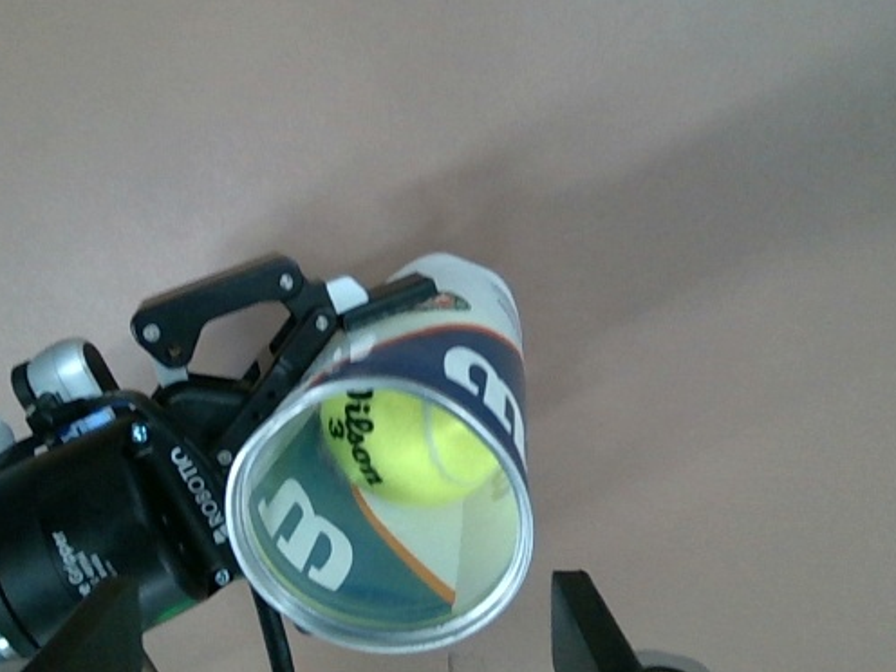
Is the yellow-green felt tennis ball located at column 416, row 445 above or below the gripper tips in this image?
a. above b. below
a
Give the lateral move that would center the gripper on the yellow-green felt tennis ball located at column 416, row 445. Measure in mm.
right: 19 millimetres
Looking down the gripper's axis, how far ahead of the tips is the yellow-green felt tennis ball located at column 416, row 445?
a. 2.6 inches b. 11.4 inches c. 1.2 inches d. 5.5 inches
a
